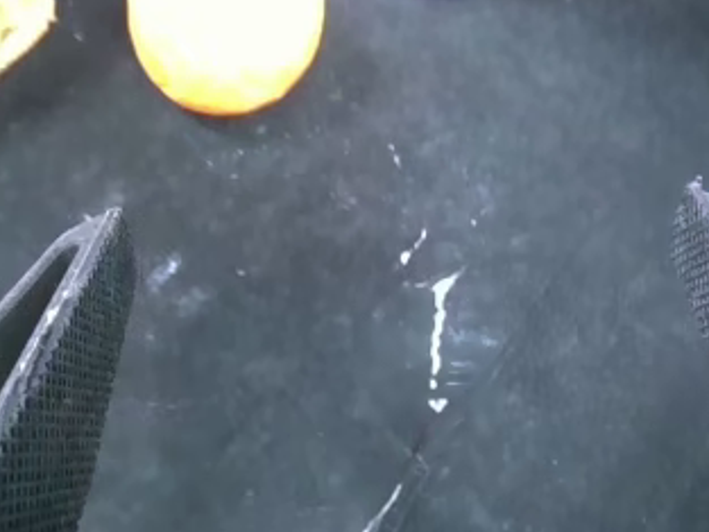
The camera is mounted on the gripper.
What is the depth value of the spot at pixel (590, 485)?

273 mm, roughly.

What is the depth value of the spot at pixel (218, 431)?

254 mm, roughly.

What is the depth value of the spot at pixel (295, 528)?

248 mm, roughly.

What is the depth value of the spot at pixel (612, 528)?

269 mm, roughly.

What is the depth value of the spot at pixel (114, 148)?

284 mm, roughly.

